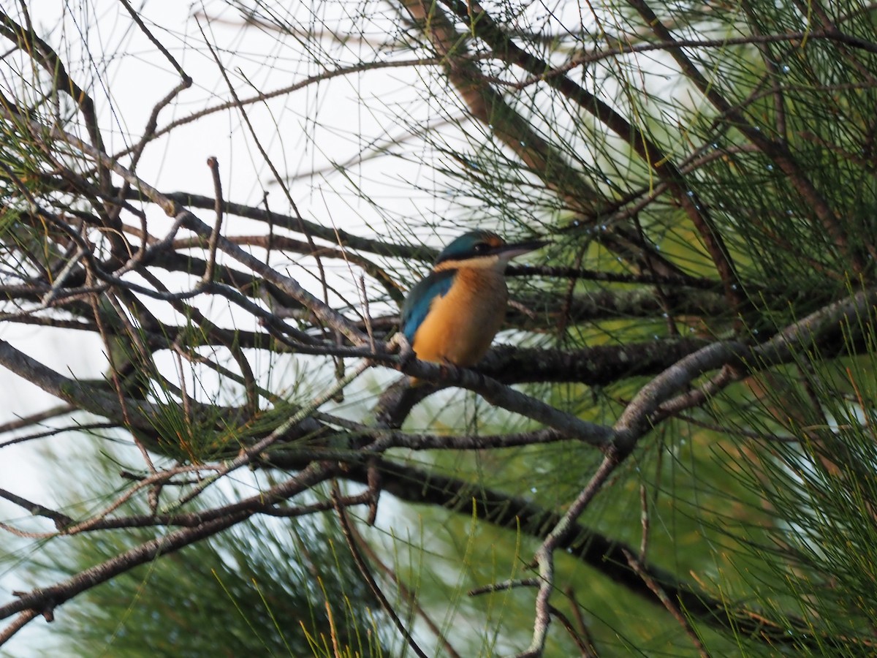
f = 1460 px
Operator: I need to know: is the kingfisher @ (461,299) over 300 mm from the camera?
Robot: yep
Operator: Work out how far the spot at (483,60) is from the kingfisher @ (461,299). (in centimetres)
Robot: approximately 13.6 cm
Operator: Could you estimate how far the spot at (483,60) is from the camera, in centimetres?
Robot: approximately 78.4 cm
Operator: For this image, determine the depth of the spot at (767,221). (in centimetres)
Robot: approximately 78.2 cm
